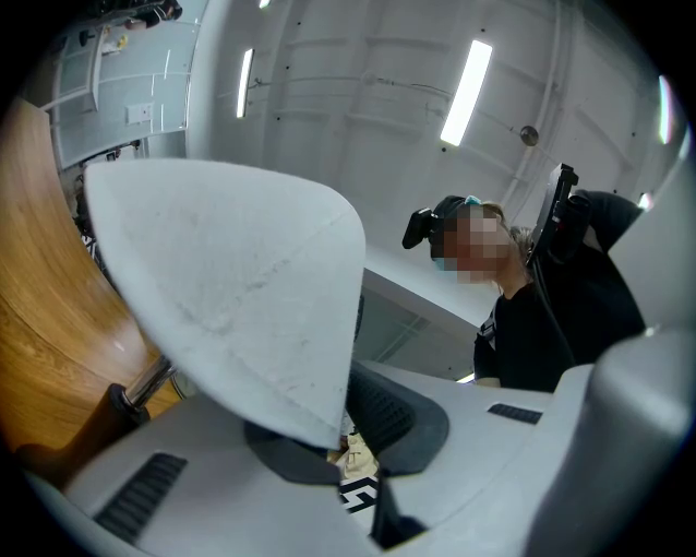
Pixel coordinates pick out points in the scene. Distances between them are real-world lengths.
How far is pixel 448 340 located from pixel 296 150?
4471 millimetres

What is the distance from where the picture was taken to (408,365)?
3609 mm

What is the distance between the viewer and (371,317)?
3.208 m

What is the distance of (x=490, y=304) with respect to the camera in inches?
65.66

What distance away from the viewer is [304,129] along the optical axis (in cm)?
213.4

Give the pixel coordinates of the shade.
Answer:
[228,284]

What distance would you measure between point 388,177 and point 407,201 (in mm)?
439

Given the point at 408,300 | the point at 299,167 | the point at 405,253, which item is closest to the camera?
the point at 408,300

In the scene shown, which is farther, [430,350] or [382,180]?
[430,350]

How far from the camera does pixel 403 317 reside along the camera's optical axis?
115.45 inches

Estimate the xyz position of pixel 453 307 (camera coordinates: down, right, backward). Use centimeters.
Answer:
(30.2, 110.1, -154.2)

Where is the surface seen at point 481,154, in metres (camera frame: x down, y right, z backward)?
(-1.531, 1.646, -1.408)

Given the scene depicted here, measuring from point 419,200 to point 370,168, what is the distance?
85.8cm

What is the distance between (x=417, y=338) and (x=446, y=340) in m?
0.580

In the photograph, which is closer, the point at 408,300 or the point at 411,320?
the point at 408,300

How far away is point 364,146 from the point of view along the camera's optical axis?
202.5cm

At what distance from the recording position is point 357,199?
2501 millimetres

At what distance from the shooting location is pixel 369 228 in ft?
7.397
